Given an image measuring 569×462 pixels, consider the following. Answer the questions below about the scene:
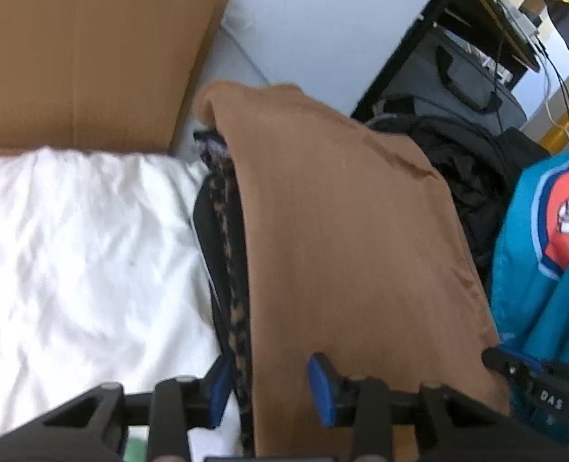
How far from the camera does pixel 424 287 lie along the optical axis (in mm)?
224

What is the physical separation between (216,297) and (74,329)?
105mm

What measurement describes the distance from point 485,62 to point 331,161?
654 mm

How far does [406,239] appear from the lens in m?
0.238

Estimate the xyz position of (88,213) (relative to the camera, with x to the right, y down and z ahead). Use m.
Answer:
(-0.157, -0.019, 0.244)

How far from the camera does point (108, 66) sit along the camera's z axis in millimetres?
243

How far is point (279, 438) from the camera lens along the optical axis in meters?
0.143

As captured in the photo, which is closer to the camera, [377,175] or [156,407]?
[156,407]

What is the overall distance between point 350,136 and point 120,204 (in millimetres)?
206

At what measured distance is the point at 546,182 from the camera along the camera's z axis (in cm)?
27.2

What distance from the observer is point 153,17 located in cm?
21.9

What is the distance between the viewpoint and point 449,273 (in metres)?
0.277

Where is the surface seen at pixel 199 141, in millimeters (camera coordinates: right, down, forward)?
(-71, -76, 276)

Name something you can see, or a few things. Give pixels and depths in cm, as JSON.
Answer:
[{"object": "white sheet", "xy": [42, 271], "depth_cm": 20.2}, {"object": "folded brown garment", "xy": [348, 243], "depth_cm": 19.6}, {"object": "cardboard box", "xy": [56, 57], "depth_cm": 21.6}, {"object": "dark patterned garment", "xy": [234, 280], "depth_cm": 20.0}]

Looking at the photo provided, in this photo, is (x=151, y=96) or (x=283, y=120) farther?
(x=151, y=96)

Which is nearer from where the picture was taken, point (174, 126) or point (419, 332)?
point (419, 332)

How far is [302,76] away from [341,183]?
0.186m

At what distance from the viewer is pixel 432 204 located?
325 mm
